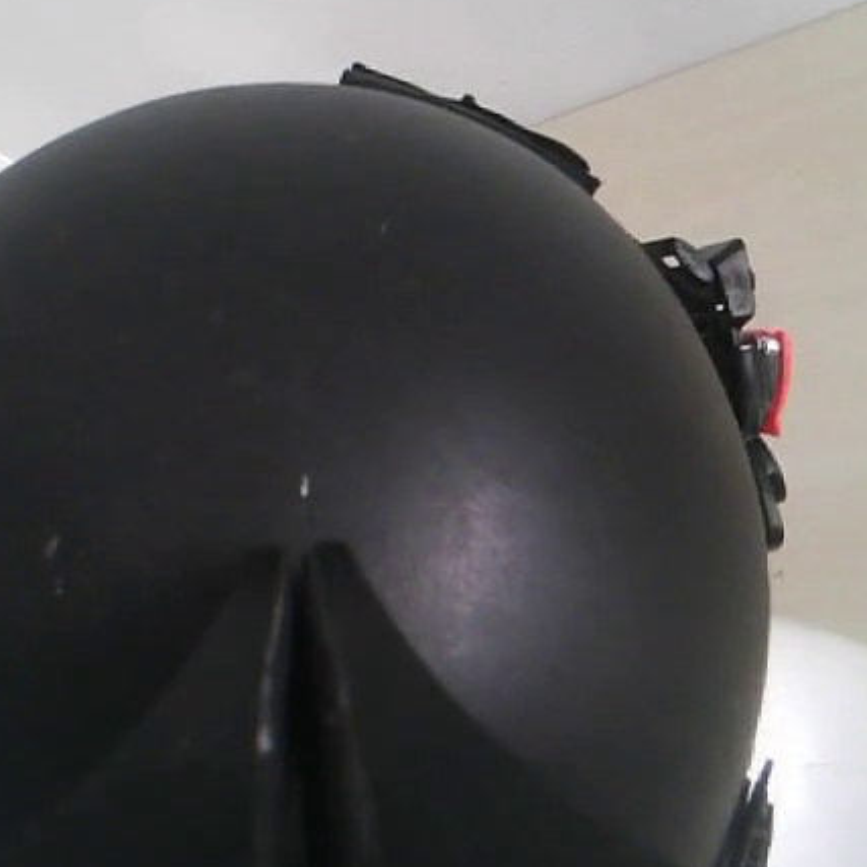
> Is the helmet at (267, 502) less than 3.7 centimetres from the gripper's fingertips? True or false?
true
